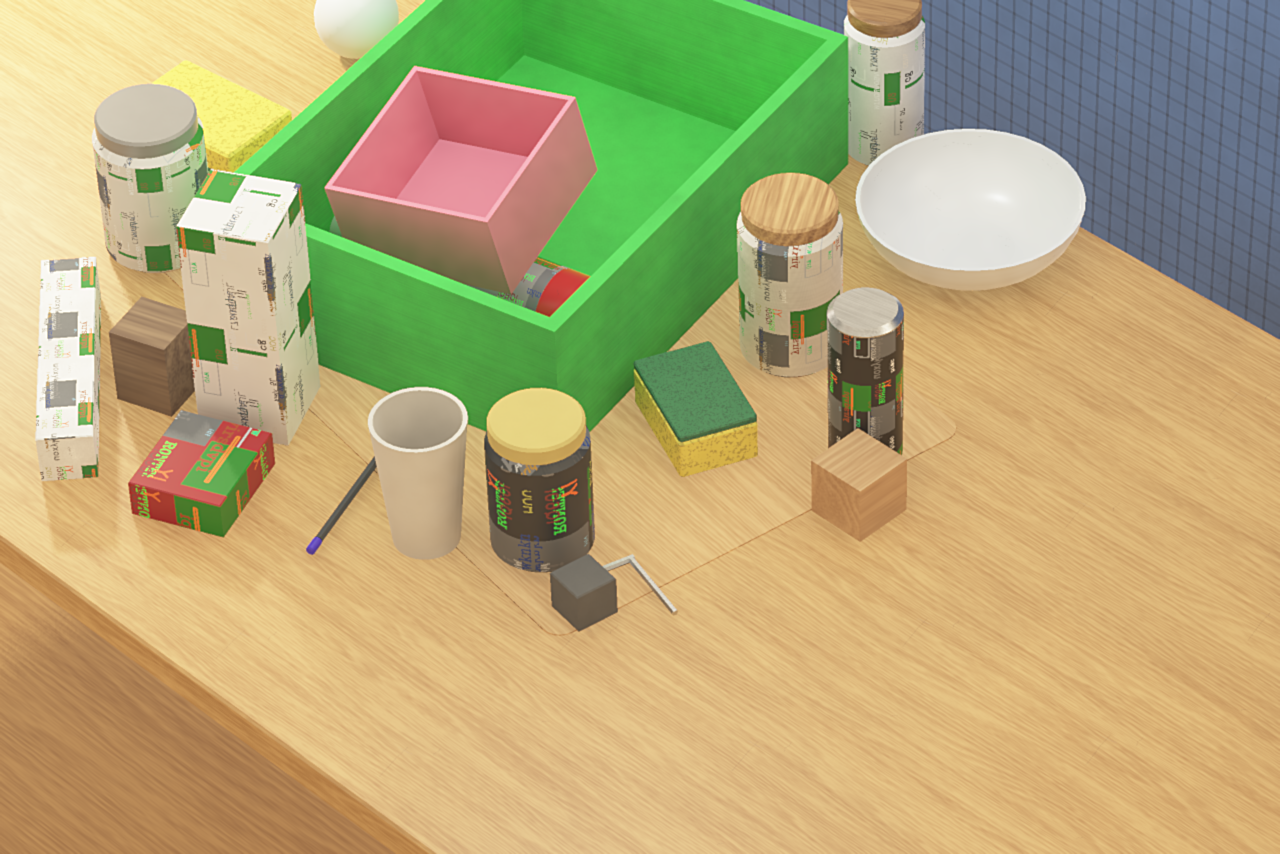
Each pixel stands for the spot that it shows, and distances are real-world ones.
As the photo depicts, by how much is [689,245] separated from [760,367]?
10.2cm

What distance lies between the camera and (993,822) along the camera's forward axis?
125.88 inches

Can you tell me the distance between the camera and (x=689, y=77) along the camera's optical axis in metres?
3.756

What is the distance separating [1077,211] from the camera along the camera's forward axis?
3.619m

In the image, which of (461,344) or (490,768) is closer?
(490,768)

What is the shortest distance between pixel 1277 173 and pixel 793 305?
47.0 centimetres

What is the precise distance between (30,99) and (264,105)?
0.199 meters

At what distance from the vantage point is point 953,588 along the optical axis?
3369 mm

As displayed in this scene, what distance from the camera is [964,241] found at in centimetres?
365.1

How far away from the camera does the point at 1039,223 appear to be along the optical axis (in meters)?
3.654

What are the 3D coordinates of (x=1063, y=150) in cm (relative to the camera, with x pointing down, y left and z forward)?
(-22.2, -33.9, 392.5)

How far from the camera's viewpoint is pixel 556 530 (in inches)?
132.31

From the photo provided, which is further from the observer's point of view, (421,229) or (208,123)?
(208,123)

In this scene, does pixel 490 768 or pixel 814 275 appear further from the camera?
pixel 814 275

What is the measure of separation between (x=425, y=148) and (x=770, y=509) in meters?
0.416

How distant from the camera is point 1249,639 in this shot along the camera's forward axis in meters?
3.321

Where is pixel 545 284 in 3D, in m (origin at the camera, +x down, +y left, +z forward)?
(-0.103, 0.068, 3.534)

